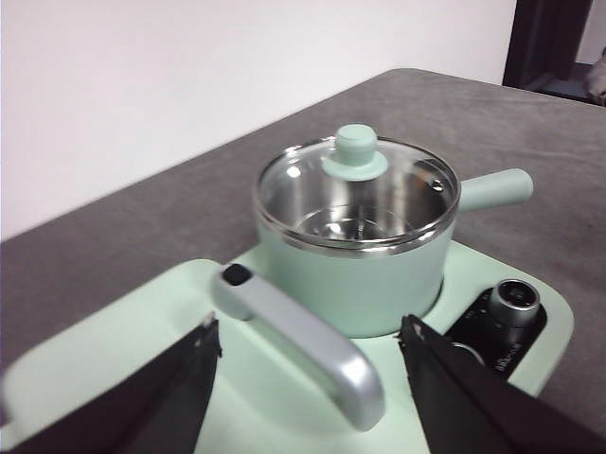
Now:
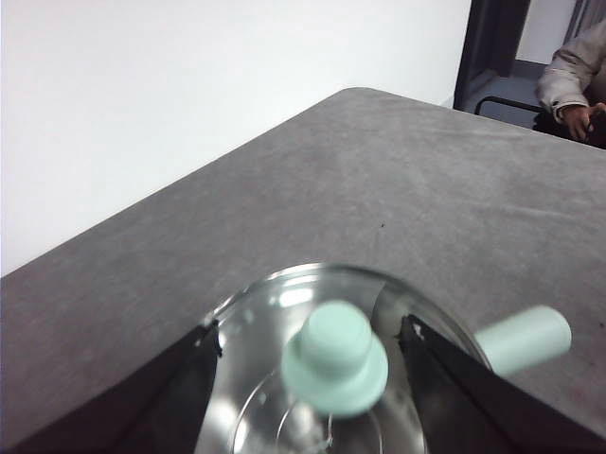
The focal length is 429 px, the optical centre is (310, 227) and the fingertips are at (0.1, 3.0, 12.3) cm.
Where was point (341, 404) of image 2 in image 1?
[357, 175]
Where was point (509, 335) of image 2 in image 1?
[483, 182]
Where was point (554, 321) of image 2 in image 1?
[521, 176]
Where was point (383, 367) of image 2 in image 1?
[384, 165]
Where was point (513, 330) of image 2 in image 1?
[487, 180]
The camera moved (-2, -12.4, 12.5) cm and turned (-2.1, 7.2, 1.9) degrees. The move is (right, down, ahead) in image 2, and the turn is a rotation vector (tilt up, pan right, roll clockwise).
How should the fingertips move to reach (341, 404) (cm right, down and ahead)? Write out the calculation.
Match in image 1: (357, 175)
Lens distortion: small
With the camera's turn undone = (357, 175) rotated by (2.1, -7.2, -1.9) degrees = (301, 159)
Shift in y = 159 - 404 = -245 px
Pixels from centre = 159 - 227 = -68 px
Depth = (focal length * move down - pixels from centre * move ahead) / shift = (429 * (-12.4) - (-68) * 12.5) / (-245) = (-5319.6 - (-850)) / (-245) = -4469.6 / (-245) = 18.2 cm
Right of the camera = (x - centre x) * depth / focal length = (341 - 310) * 18.2 / 429 = 1.3 cm
Down from the camera = (y - centre y) * depth / focal length = (404 - 227) * 18.2 / 429 = 7.5 cm
From the fingertips = (right, down, depth) - fingertips = (1.3, 7.5, 18.2) - (0.1, 3.0, 12.3) = (1.2, 4.5, 5.9) cm
Between the fingers? no
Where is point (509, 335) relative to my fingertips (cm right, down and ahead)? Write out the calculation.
Match in image 1: (483, 182)
Lens distortion: small
With the camera's turn undone = (483, 182) rotated by (2.1, -7.2, -1.9) degrees = (422, 164)
Shift in y = 164 - 335 = -171 px
Pixels from centre = 164 - 227 = -63 px
Depth = (focal length * move down - pixels from centre * move ahead) / shift = (429 * (-12.4) - (-63) * 12.5) / (-171) = (-5319.6 - (-787.5)) / (-171) = -4532.1 / (-171) = 26.5 cm
Right of the camera = (x - centre x) * depth / focal length = (509 - 310) * 26.5 / 429 = 12.3 cm
Down from the camera = (y - centre y) * depth / focal length = (335 - 227) * 26.5 / 429 = 6.7 cm
From the fingertips = (right, down, depth) - fingertips = (12.3, 6.7, 26.5) - (0.1, 3.0, 12.3) = (12.2, 3.7, 14.2) cm
Between the fingers? no
